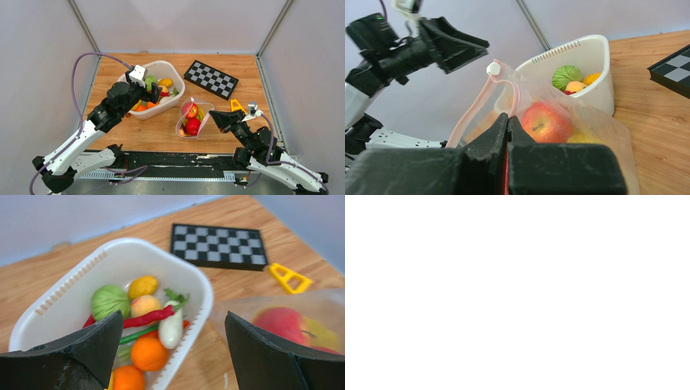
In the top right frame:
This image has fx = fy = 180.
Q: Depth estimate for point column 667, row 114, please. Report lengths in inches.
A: Point column 667, row 114 sits about 15.0 in away.
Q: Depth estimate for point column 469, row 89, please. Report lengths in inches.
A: Point column 469, row 89 sits about 34.1 in away.
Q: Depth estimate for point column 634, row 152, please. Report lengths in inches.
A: Point column 634, row 152 sits about 14.2 in away.
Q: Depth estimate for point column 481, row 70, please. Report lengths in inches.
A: Point column 481, row 70 sits about 34.8 in away.
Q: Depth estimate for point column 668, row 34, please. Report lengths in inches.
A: Point column 668, row 34 sits about 22.1 in away.
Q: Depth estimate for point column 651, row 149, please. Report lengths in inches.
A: Point column 651, row 149 sits about 13.7 in away.
